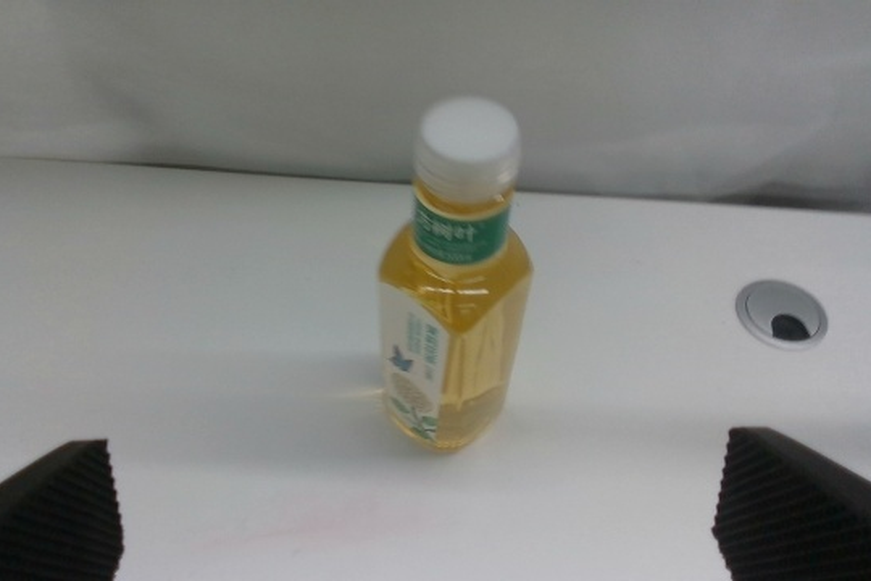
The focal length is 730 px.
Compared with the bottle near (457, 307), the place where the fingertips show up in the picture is lower.
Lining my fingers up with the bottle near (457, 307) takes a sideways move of 2.0 cm right.
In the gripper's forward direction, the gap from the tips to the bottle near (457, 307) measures 18.4 cm.
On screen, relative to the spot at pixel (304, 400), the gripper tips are lower.
